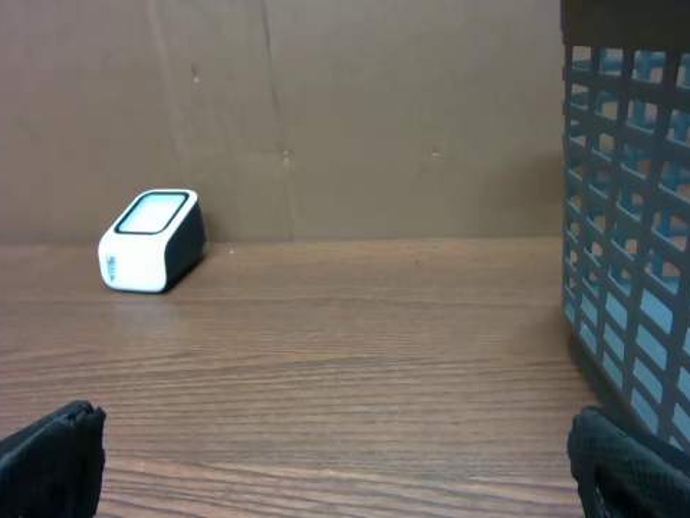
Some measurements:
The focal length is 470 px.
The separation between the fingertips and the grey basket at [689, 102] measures 7.7 in.
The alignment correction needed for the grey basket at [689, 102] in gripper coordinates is 5.5 in to the right and 2.0 in up.
